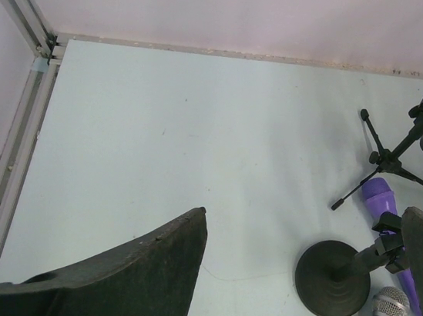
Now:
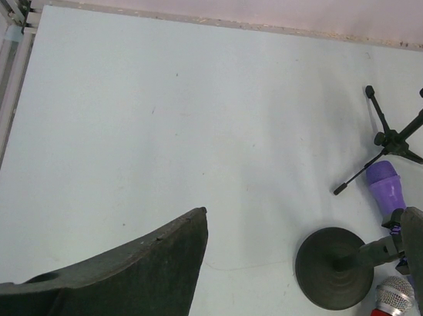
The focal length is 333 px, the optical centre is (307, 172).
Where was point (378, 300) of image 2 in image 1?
[375, 309]
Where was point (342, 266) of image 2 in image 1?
[339, 276]
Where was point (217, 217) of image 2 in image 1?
[221, 230]
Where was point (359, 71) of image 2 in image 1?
[354, 96]
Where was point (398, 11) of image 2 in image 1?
[390, 41]
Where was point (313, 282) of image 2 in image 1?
[312, 292]
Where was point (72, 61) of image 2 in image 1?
[91, 88]
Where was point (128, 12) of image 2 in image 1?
[143, 45]
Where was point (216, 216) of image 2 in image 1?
[221, 229]
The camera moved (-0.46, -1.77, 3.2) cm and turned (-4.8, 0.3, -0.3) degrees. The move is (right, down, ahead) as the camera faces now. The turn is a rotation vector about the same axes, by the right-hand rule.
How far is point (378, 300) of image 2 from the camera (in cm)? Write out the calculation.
In image 1: (375, 309)
Lens distortion: small
Corrected for the turn = (375, 309) rotated by (4.8, -0.3, 0.3) degrees = (371, 278)
Disparity in y = 278 - 300 = -22 px
Pixels from centre = 278 - 172 = 106 px
Depth = (focal length * move down - pixels from centre * move ahead) / disparity = (333 * (-1.77) - 106 * 3.2) / (-22) = (-589.41 - 339.2) / (-22) = -928.61 / (-22) = 42.2 cm
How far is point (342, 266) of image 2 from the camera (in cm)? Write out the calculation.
In image 1: (339, 276)
Lens distortion: small
Corrected for the turn = (339, 276) rotated by (4.8, -0.3, 0.3) degrees = (336, 246)
Disparity in y = 246 - 266 = -20 px
Pixels from centre = 246 - 172 = 74 px
Depth = (focal length * move down - pixels from centre * move ahead) / disparity = (333 * (-1.77) - 74 * 3.2) / (-20) = (-589.41 - 236.8) / (-20) = -826.21 / (-20) = 41.3 cm
